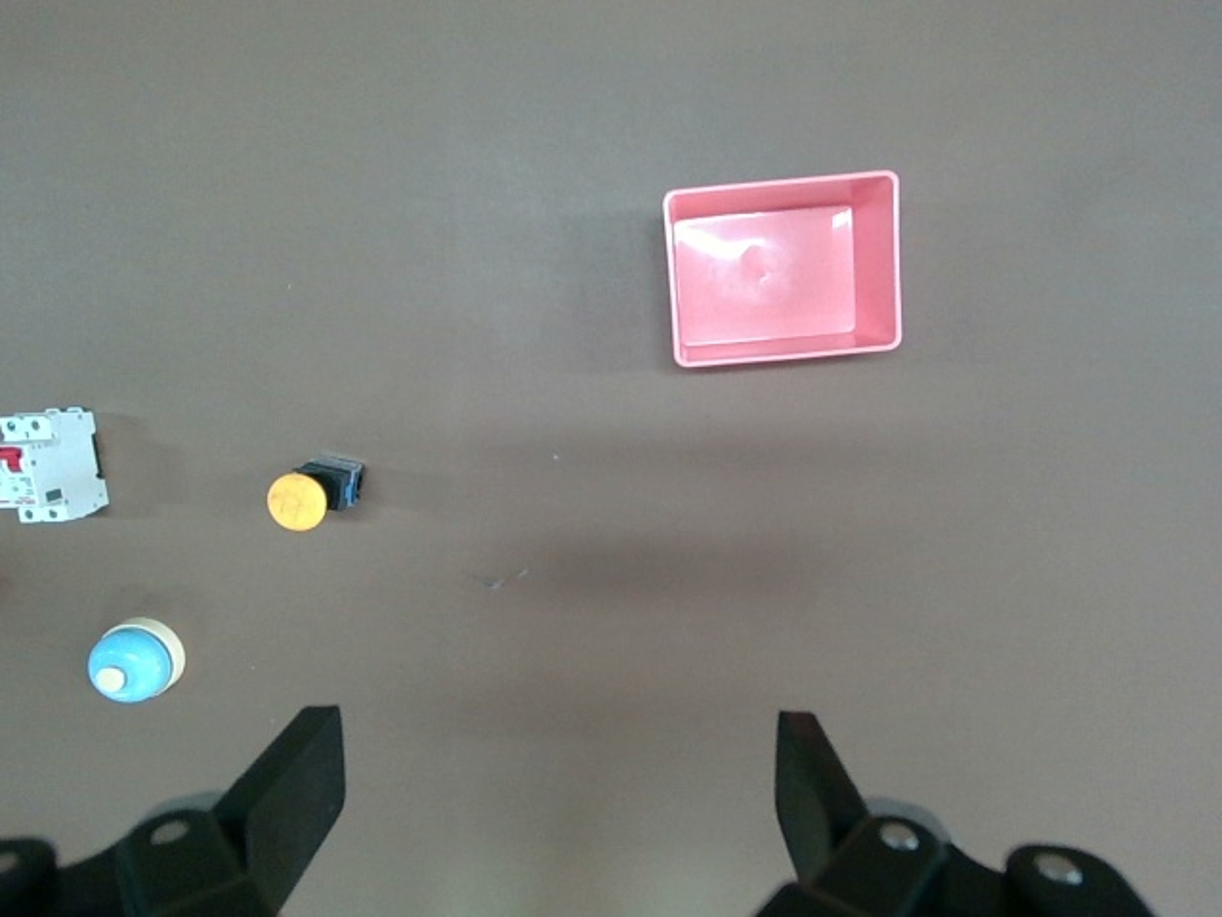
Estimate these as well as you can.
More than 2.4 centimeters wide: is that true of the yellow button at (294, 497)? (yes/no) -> yes
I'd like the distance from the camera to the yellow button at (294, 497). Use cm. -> The camera is 48.7 centimeters from the yellow button at (294, 497).
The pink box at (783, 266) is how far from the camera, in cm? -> The pink box at (783, 266) sits about 52.3 centimeters away.
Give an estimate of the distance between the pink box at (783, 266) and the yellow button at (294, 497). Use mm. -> Straight line: 371 millimeters.
